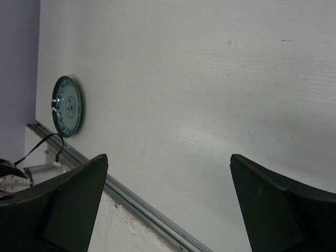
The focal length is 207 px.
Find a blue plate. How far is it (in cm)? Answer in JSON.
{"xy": [68, 106], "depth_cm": 50.5}
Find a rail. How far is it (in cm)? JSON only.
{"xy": [131, 203], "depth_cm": 37.5}
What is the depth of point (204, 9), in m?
0.262
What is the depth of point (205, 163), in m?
0.272
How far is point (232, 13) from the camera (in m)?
0.238
